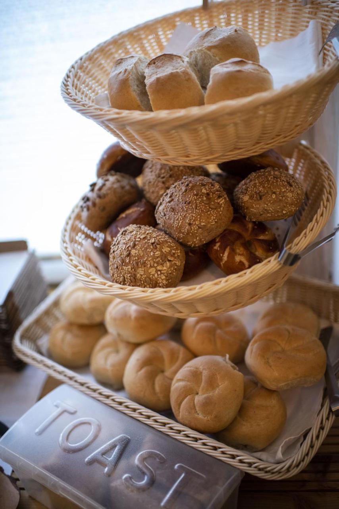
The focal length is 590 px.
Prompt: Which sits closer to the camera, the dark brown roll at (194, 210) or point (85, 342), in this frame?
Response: the dark brown roll at (194, 210)

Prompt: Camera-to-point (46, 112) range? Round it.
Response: roughly 103 centimeters

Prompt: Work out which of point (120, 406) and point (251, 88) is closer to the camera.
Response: point (251, 88)

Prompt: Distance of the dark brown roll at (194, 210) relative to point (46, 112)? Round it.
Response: roughly 45 centimeters

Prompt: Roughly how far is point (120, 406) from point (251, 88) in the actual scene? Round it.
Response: roughly 43 centimeters

